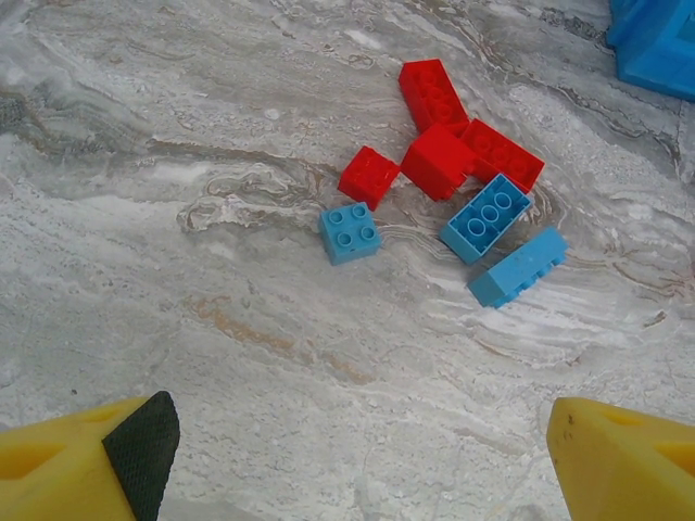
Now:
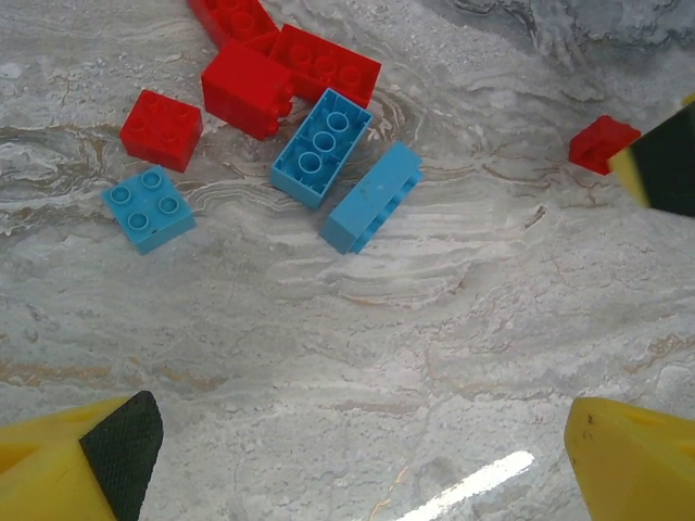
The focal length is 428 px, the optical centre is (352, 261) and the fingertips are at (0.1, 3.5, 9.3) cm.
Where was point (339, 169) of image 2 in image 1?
[498, 237]
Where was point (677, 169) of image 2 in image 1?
out of view
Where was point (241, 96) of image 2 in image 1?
[437, 165]
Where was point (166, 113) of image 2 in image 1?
[377, 166]
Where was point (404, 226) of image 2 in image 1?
[537, 297]
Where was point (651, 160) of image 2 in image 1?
out of view
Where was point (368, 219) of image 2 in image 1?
[516, 283]
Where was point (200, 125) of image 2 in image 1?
[394, 179]
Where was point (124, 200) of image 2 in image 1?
[338, 221]
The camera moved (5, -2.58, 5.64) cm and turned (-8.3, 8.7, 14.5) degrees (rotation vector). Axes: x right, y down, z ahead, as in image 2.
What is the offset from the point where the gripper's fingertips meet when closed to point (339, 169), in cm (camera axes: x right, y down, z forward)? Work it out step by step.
In image 1: (498, 237)
Lens distortion: small
Corrected for the turn = (498, 237) rotated by (8.3, -8.7, -14.5) degrees = (414, 149)
Disparity in x = 414 - 339 = 75 px
Pixels from centre = 414 - 352 = 62 px
Depth = (focal length * move right - pixels from centre * move ahead) / disparity = (428 * 5 - 62 * 5.64) / 75 = (2140 - 349.68) / 75 = 1790.32 / 75 = 23.9 cm
Right of the camera = (x - centre x) * depth / focal length = (339 - 352) * 23.9 / 428 = -0.7 cm
Down from the camera = (y - centre y) * depth / focal length = (169 - 261) * 23.9 / 428 = -5.1 cm
Offset = (right, down, depth) - fingertips = (-0.7, -5.1, 23.9) - (0.1, 3.5, 9.3) = (-0.8, -8.6, 14.6) cm
Would the fingertips close on that exact spot? no
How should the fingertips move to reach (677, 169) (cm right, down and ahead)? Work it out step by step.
In image 1: out of view, so can't triangulate
Depth by eye ≈ 20.3 cm
Right of the camera ≈ 15.6 cm
Down from the camera ≈ -4.4 cm
Offset = (right, down, depth) - fingertips = (15.6, -4.4, 20.3) - (0.1, 3.5, 9.3) = (15.5, -7.9, 11.0) cm
Would the fingertips close on that exact spot? no
